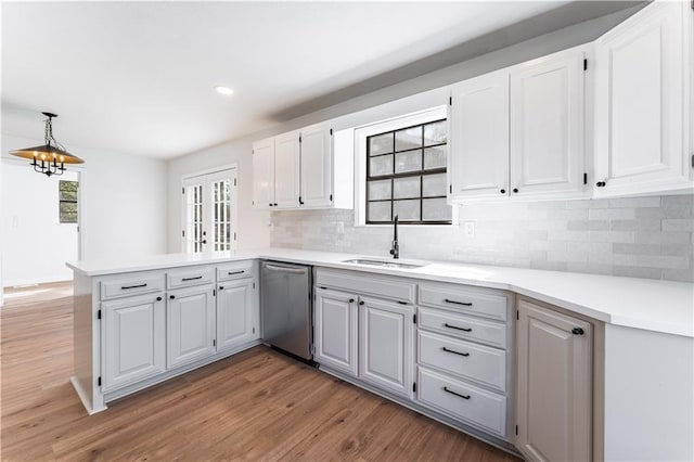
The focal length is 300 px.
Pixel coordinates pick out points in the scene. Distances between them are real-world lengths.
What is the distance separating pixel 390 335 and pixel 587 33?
233 centimetres

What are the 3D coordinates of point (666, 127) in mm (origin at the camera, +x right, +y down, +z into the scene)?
(1376, -446, 1286)

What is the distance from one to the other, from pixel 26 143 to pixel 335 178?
17.2ft

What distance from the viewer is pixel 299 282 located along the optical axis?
102 inches

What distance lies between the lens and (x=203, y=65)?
2.44 meters

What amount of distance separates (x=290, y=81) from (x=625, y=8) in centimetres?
238

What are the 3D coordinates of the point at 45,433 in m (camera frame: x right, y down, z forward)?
(-1.76, 1.18, 1.74)

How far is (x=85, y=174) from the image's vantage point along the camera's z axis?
16.8ft

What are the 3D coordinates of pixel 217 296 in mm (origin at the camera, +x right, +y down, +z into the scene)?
(-1134, 574, 2613)

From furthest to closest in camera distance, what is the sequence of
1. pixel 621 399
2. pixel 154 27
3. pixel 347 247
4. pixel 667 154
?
1. pixel 347 247
2. pixel 154 27
3. pixel 667 154
4. pixel 621 399

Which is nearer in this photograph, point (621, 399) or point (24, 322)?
point (621, 399)

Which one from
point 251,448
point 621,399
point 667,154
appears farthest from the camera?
point 251,448

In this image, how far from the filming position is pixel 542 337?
1405mm

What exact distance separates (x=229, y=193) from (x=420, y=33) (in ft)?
12.1

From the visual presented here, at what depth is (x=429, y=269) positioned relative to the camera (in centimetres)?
206

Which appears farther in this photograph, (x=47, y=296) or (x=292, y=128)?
(x=47, y=296)

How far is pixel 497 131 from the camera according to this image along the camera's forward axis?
1.91 meters

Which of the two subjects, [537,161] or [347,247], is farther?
[347,247]

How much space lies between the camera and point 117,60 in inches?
93.1

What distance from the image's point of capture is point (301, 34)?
79.6 inches

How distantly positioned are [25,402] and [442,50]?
3.86 m

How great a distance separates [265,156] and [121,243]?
4.05 meters

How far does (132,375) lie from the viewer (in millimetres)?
2096
